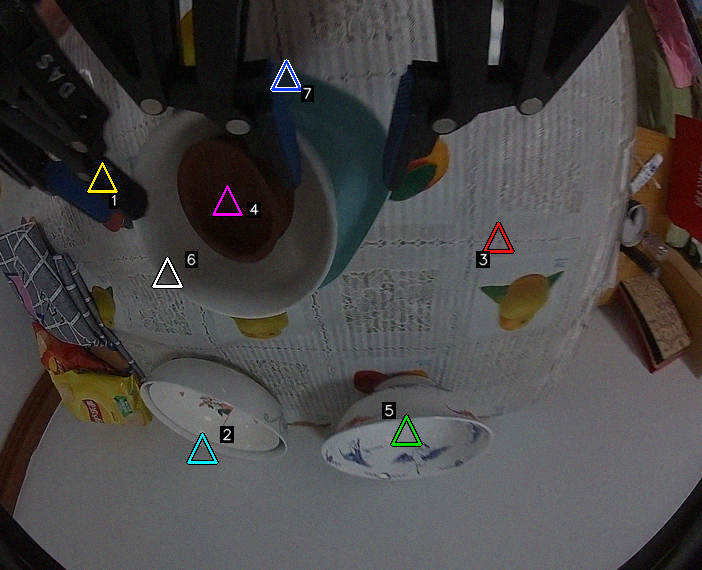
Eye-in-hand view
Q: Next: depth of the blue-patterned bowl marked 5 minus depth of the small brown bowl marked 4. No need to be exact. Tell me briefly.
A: Roughly 8 inches farther from the camera.
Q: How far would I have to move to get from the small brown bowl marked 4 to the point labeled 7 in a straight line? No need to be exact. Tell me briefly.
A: I get 3 inches.
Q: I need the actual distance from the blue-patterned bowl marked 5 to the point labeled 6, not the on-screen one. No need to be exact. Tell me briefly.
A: Looks like 13 inches.
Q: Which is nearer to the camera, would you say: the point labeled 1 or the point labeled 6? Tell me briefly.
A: Should be the point labeled 1.
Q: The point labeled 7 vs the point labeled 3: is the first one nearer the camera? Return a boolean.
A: True
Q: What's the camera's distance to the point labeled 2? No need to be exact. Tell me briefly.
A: The point labeled 2 sits about 15 inches away.
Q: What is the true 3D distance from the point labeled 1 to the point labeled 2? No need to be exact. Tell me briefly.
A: Somewhere around 17 inches.
